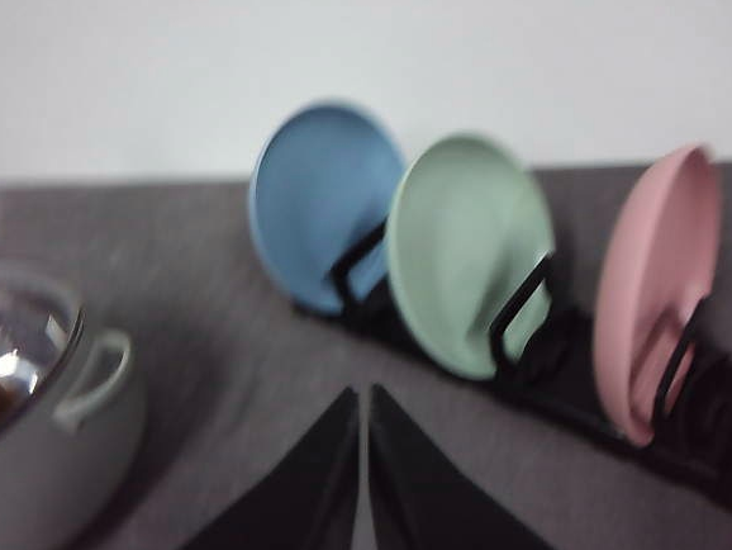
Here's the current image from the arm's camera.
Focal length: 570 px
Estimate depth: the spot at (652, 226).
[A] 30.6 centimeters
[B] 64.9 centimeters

[A] 30.6 centimeters

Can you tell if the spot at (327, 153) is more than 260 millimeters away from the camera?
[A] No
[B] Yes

[B] Yes

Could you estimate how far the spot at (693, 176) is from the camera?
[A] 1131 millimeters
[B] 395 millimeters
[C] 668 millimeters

[B] 395 millimeters

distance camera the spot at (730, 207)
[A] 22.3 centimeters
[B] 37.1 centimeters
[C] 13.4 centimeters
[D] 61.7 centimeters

[D] 61.7 centimeters

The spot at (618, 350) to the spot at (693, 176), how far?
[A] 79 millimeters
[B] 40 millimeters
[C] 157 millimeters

[C] 157 millimeters

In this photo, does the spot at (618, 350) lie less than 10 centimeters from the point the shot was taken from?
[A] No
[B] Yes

[A] No

